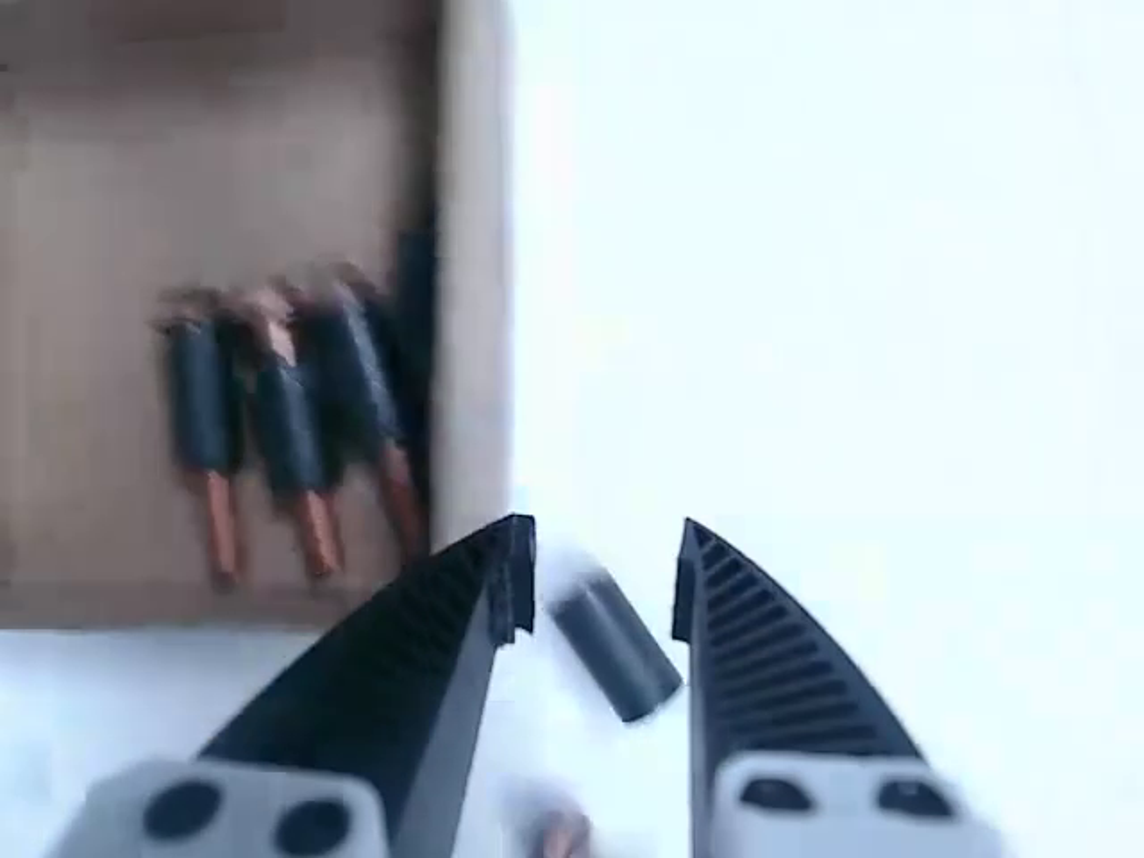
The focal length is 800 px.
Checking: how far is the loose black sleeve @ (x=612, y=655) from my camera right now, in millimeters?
I'd say 188 millimeters.
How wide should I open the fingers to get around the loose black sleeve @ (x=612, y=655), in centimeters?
I'd say 1.7 centimeters.
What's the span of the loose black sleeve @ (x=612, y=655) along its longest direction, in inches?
Roughly 1.4 inches.
